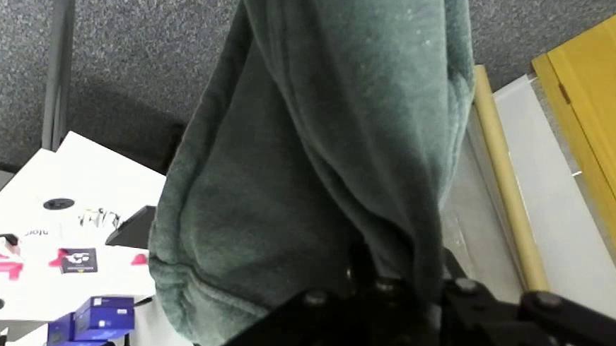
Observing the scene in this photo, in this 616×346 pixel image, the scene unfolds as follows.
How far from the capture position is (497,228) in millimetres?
2067

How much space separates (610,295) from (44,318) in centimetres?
223.9

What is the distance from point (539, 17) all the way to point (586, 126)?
477 millimetres

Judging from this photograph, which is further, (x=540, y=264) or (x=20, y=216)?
(x=540, y=264)

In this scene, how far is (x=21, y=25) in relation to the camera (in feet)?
5.159

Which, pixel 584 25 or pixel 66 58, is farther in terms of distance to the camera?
pixel 584 25

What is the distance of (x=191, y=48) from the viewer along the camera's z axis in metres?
1.787

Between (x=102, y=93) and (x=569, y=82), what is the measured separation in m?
1.913

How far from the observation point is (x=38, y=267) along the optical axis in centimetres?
145.4

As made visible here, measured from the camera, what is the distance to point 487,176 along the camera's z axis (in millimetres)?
2209

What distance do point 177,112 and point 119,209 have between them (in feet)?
3.107

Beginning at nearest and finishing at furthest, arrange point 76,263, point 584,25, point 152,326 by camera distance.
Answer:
point 76,263 → point 584,25 → point 152,326

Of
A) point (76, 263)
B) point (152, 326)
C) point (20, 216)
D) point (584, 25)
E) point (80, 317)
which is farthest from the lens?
point (152, 326)

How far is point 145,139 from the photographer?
87.36 inches

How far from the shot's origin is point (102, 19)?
160.6cm

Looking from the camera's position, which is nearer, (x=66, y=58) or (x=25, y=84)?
(x=66, y=58)

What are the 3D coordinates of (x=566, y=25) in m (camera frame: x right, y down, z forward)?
(1.059, -0.602, 2.041)

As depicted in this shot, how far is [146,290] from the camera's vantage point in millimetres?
1847

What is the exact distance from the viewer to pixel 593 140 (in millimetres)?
1956

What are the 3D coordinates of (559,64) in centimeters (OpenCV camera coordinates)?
(107.9, -46.3, 212.3)

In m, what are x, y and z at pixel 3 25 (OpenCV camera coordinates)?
(-0.966, -0.467, 1.560)

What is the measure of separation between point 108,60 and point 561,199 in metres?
1.871

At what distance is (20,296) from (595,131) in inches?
88.95
